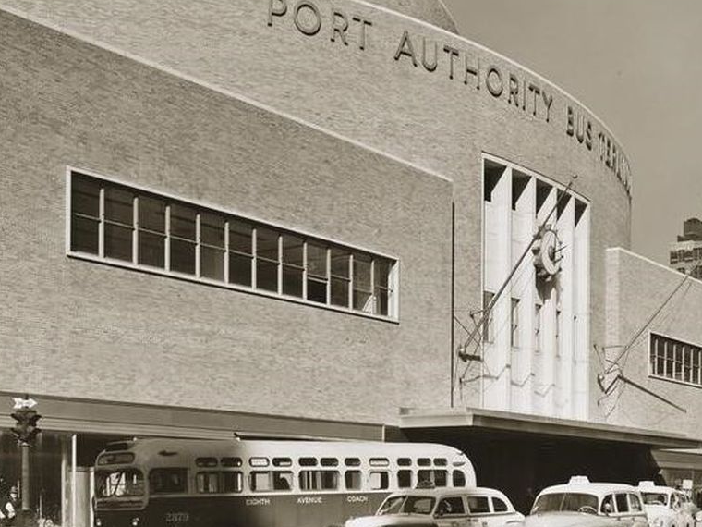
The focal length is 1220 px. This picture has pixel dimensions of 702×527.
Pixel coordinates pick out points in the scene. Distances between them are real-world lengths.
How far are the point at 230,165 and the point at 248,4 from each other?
22.4 ft

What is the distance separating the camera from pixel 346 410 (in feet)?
109

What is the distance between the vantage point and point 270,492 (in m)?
24.7

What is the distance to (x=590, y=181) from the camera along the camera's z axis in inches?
1880

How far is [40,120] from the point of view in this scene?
80.8 feet

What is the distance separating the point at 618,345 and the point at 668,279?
733 cm

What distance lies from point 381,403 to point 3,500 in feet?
43.6

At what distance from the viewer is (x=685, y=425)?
53.9 m

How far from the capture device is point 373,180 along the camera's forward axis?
114 feet

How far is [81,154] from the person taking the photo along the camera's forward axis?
25.5m

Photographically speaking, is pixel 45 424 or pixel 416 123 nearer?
pixel 45 424

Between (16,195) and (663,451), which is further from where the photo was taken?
(663,451)

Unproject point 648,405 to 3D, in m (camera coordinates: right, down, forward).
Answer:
(12.50, 5.95, 50.84)

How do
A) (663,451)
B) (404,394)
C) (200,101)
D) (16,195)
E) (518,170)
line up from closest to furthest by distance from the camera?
1. (16,195)
2. (200,101)
3. (404,394)
4. (518,170)
5. (663,451)

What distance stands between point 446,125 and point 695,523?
47.9 ft

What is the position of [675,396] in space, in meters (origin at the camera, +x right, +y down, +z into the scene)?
(14.29, 5.84, 53.31)

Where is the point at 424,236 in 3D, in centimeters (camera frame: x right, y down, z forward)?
(223, -83, 3687)

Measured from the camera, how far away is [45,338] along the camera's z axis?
80.2ft

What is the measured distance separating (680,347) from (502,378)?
16.8 m

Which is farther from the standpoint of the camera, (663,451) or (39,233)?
(663,451)

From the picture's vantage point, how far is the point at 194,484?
75.5 feet

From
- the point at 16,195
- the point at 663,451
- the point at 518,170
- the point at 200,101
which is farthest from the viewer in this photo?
the point at 663,451

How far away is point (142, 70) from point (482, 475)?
19103 mm
